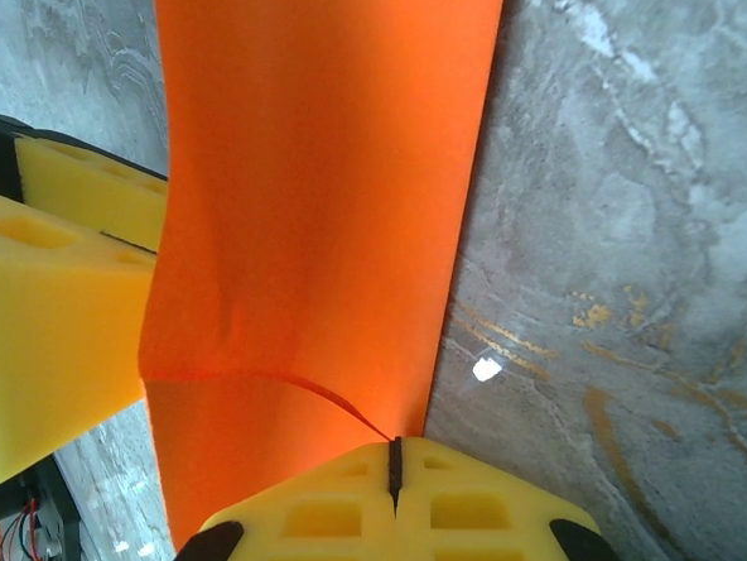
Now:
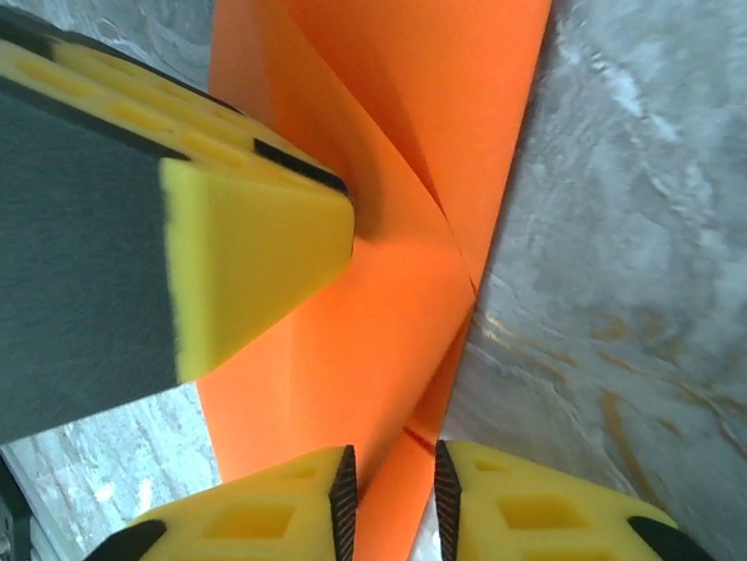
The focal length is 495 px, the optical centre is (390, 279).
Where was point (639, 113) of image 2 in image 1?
[609, 52]
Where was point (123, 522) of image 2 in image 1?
[149, 529]
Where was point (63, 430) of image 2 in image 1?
[99, 436]
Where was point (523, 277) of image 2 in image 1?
[495, 258]
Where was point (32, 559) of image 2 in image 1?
out of view
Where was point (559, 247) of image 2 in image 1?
[531, 220]
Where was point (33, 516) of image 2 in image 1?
[81, 520]
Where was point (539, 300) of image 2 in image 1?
[513, 283]
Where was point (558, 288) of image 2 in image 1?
[532, 268]
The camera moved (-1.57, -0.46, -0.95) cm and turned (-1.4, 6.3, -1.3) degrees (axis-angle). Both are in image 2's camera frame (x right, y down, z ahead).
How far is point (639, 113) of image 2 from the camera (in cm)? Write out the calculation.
Same point in image 1: (609, 52)
Lens distortion: small
With the camera's turn undone = (609, 52) rotated by (1.4, -6.3, 1.3) degrees = (554, 51)
Parallax in x = 554 − 639 = -85 px
Pixels from centre = 554 − 390 = 164 px
Depth = (focal length × move right − pixels from centre × move ahead) / parallax = (495 × (-1.57) − 164 × (-0.95)) / (-85) = (-777.15 − (-155.8)) / (-85) = -621.35 / (-85) = 7.3 cm
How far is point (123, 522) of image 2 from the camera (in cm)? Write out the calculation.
Same point in image 1: (149, 529)
Lens distortion: small
With the camera's turn undone = (149, 529) rotated by (1.4, -6.3, 1.3) degrees = (75, 523)
Parallax in x = 75 − 123 = -48 px
Pixels from centre = 75 − 390 = -315 px
Depth = (focal length × move right − pixels from centre × move ahead) / parallax = (495 × (-1.57) − (-315) × (-0.95)) / (-48) = (-777.15 − 299.25) / (-48) = -1076.4 / (-48) = 22.4 cm
